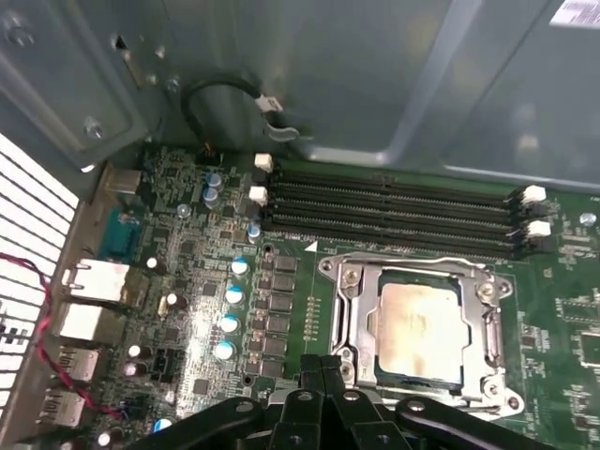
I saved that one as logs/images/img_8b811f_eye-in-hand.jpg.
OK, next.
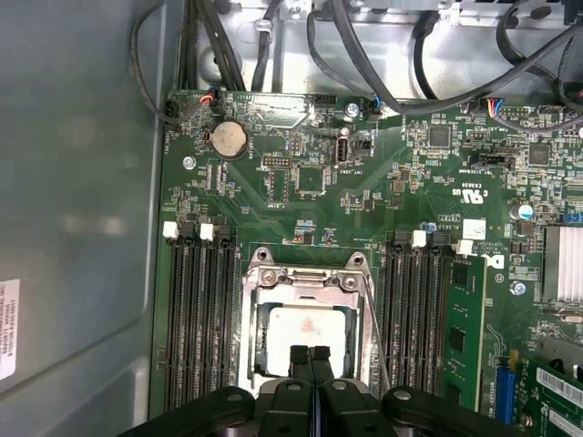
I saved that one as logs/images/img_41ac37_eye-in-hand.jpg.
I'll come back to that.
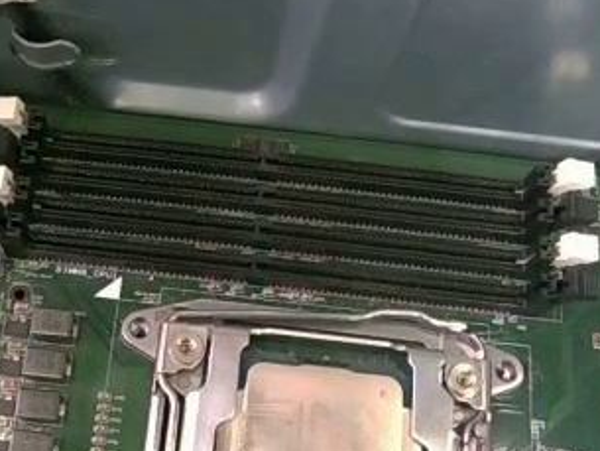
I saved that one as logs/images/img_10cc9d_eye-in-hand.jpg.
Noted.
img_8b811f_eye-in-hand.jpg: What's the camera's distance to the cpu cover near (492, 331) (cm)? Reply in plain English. The camera is 18 centimetres from the cpu cover near (492, 331).
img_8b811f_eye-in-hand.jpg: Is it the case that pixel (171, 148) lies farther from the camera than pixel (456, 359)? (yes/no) yes
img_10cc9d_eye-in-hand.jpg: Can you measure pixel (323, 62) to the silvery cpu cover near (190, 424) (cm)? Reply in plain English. ~9 centimetres
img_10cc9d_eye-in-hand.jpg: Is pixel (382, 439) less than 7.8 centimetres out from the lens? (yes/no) no
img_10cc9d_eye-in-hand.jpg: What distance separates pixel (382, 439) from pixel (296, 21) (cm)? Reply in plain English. It's about 10 centimetres.
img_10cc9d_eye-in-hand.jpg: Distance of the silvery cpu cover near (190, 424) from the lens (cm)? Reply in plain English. 18 centimetres, roughly.
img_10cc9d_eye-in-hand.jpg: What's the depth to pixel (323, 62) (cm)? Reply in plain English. The camera is 20 centimetres from pixel (323, 62).
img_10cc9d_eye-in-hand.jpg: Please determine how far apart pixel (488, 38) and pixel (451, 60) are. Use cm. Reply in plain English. Somewhere around 1 centimetre.
